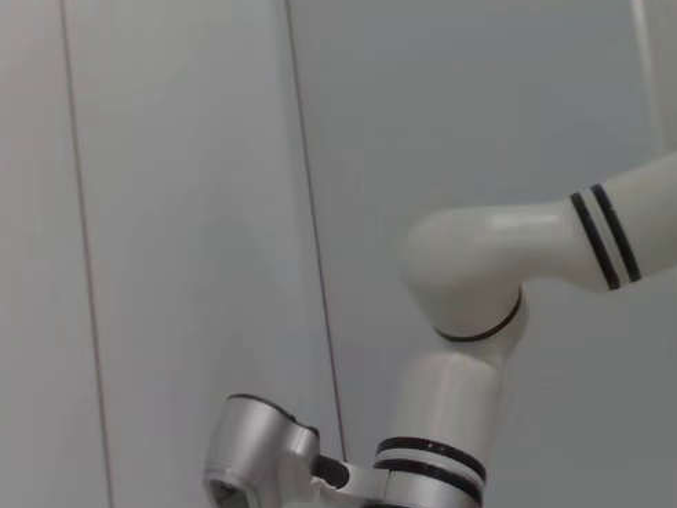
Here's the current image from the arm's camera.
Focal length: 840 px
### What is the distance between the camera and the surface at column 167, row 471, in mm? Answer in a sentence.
Seen from the camera, the surface at column 167, row 471 lies at a depth of 640 mm.

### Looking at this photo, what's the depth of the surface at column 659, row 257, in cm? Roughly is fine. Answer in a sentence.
The surface at column 659, row 257 has a depth from the camera of 51 cm.

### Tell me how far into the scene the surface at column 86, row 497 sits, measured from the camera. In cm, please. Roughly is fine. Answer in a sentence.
The camera is separated from the surface at column 86, row 497 by 56 cm.

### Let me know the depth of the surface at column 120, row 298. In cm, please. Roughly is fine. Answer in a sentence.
The range from the camera to the surface at column 120, row 298 is 62 cm.

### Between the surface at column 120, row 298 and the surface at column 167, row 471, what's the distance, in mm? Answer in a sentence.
Going straight from the surface at column 120, row 298 to the surface at column 167, row 471 covers 135 mm.

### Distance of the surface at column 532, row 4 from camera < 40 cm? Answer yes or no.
No

